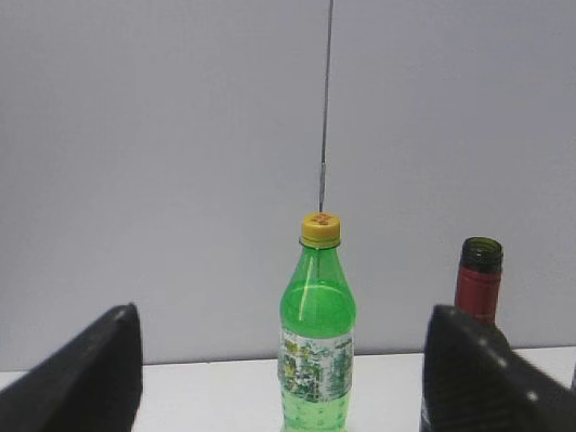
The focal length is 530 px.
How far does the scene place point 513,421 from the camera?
0.082 meters

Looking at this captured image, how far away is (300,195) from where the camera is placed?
569 mm

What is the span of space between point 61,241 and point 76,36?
0.701 ft

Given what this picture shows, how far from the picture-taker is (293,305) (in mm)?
420

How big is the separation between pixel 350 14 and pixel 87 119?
0.905 feet

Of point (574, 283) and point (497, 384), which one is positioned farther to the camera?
point (574, 283)

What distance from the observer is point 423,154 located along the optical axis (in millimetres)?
562

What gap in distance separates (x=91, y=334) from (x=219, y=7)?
0.450 metres

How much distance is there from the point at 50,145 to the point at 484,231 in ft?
1.540

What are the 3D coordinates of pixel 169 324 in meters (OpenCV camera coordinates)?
(-0.136, 0.124, 0.612)

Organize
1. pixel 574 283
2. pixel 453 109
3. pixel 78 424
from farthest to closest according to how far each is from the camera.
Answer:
pixel 574 283
pixel 453 109
pixel 78 424

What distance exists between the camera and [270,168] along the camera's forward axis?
55.5 cm

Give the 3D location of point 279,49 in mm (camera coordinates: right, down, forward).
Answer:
(-8, -161, 511)

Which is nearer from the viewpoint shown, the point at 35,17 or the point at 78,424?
the point at 78,424

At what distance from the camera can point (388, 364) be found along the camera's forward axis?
0.625 metres

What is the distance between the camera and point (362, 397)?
0.572 m

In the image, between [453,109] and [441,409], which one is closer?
[441,409]

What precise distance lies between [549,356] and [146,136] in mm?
522

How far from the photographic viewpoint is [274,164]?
0.553m

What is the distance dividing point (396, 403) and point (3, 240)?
44.6 centimetres

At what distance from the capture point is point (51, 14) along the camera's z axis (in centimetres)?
48.3

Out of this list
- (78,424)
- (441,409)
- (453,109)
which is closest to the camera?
(78,424)

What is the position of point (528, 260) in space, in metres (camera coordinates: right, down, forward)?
(0.273, 0.050, 0.617)
